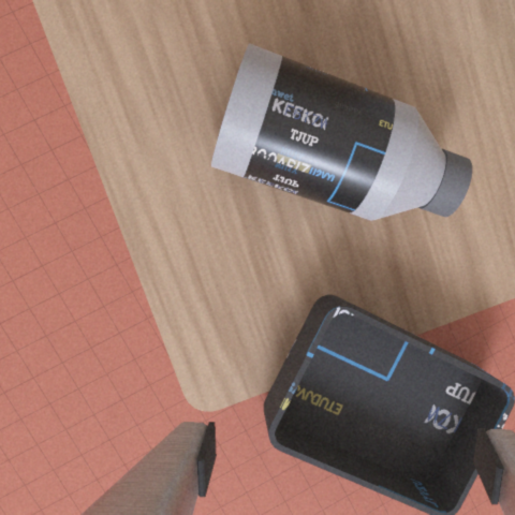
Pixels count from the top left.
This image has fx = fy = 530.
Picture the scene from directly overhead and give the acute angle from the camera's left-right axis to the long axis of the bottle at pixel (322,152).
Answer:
18 deg
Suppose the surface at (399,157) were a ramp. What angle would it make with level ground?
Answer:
1 deg
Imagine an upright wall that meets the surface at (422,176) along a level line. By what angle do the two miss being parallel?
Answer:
55 deg
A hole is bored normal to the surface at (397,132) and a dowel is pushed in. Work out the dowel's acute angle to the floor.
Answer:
71 deg
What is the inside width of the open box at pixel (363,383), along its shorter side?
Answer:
2.8in
